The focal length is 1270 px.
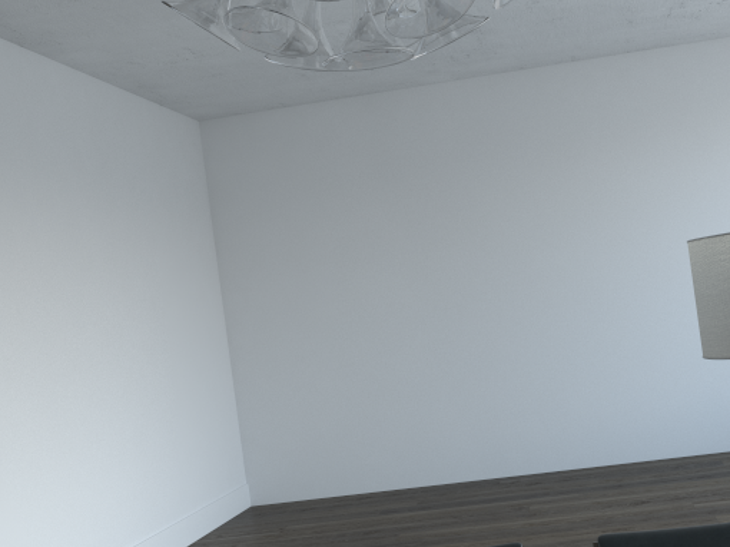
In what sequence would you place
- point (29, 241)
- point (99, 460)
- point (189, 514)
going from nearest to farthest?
point (29, 241), point (99, 460), point (189, 514)

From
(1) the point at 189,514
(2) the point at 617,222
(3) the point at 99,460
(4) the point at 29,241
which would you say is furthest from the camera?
(2) the point at 617,222

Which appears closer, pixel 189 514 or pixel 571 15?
pixel 571 15

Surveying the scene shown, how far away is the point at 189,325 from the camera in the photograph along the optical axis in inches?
381

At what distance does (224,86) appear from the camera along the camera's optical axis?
9.32 meters

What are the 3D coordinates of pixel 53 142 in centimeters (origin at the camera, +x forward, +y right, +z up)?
(767, -185, 78)

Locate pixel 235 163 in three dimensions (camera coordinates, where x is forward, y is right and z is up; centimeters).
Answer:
(1059, -107, 91)

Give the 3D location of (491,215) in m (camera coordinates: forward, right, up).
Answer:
(10.20, 1.02, 0.47)

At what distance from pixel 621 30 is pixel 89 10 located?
404 centimetres

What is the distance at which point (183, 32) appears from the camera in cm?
755

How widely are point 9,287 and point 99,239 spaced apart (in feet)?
4.49

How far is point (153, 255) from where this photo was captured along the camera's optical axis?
911cm

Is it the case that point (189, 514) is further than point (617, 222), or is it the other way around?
point (617, 222)

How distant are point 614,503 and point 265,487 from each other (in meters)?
3.37

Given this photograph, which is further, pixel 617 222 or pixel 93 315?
pixel 617 222

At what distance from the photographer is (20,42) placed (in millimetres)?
7313

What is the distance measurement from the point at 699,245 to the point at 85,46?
239 inches

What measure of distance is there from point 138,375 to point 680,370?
13.9ft

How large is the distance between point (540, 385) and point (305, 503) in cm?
212

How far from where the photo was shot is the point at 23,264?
7.04 m

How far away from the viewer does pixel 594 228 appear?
1005 centimetres

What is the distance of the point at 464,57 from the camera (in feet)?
30.8

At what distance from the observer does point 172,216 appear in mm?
9633
